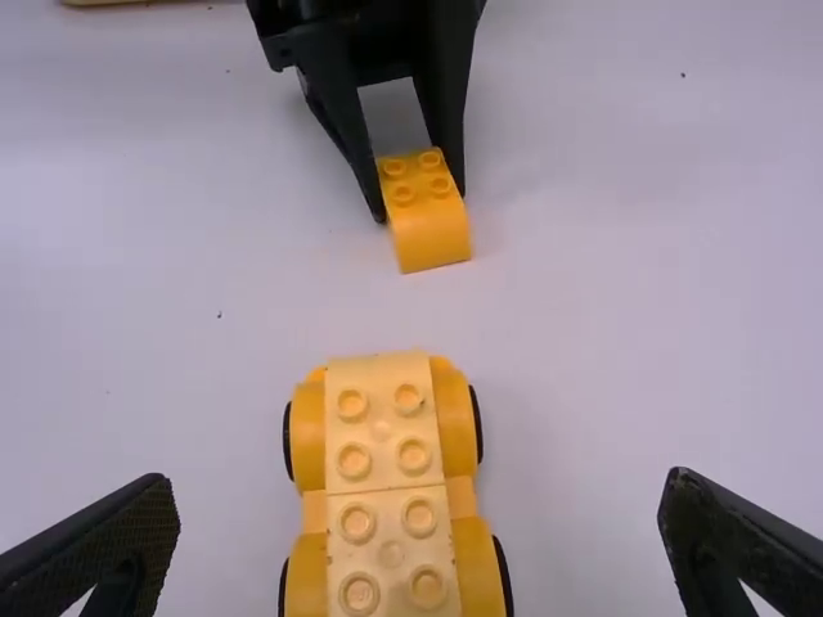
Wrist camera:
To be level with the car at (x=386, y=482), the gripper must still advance 3 cm.
